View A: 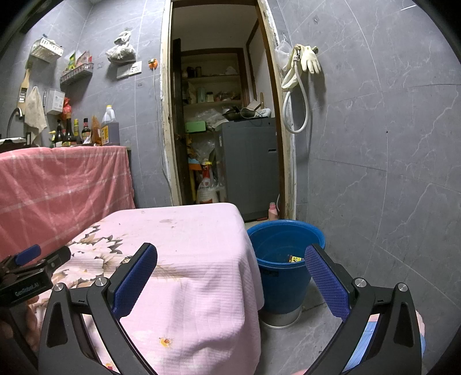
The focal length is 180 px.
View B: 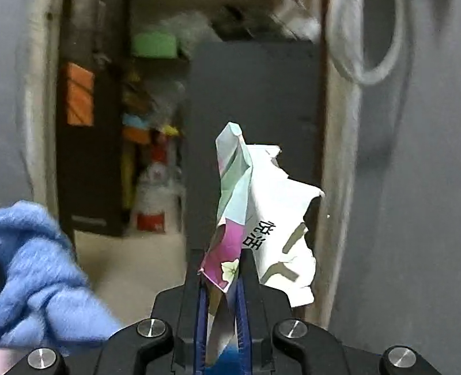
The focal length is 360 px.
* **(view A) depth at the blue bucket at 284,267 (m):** 0.404
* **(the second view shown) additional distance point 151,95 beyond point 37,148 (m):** 1.136
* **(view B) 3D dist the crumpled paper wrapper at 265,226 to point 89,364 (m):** 0.082
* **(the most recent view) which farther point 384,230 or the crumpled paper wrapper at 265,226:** point 384,230
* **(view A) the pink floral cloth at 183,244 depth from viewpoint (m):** 0.323
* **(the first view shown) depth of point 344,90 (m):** 0.570
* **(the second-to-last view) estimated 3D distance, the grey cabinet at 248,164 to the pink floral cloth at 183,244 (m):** 1.142
